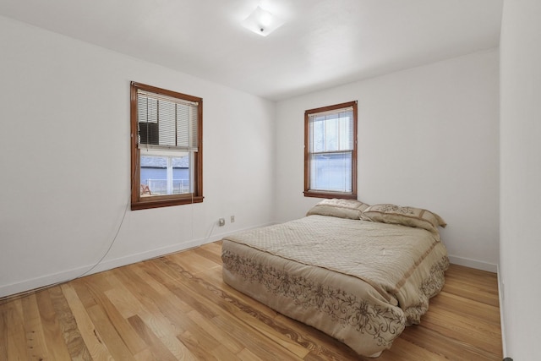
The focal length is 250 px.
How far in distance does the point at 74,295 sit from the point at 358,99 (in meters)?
4.39

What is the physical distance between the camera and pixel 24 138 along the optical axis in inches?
96.5

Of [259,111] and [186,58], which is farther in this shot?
[259,111]

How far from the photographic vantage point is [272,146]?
202 inches

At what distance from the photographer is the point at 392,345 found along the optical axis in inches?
68.0

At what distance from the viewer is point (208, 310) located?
2127 mm

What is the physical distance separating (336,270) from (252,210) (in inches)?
119

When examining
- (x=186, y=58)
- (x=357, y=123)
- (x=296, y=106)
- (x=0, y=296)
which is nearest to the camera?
(x=0, y=296)

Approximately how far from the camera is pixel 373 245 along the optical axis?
2428 mm

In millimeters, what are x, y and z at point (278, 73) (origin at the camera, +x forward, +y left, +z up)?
(3627, -118, 1580)

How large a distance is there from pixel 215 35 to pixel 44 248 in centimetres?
287

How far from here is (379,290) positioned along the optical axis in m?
1.63

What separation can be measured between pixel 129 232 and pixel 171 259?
63 centimetres

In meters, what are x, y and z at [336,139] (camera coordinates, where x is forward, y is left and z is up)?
(4.29, -1.15, 0.72)

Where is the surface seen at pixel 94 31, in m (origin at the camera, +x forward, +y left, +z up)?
(2.59, 1.85, 1.56)

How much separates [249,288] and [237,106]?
318cm

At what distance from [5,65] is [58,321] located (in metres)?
2.41

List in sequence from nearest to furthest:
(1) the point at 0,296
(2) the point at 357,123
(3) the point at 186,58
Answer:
(1) the point at 0,296, (3) the point at 186,58, (2) the point at 357,123

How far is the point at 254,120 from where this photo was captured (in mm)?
4727

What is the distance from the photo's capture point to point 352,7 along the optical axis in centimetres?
217

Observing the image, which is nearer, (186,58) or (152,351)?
(152,351)

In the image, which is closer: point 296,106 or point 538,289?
point 538,289

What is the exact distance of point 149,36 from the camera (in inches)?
105
